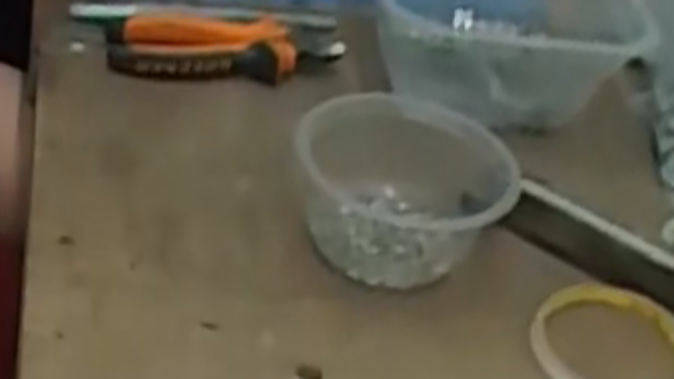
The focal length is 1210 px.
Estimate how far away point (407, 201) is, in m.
0.619
